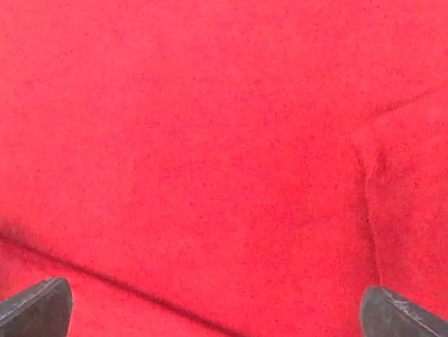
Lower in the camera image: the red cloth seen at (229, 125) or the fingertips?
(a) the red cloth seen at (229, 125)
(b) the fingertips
(b) the fingertips
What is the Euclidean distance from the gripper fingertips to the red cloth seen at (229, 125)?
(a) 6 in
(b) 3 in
(a) 6 in
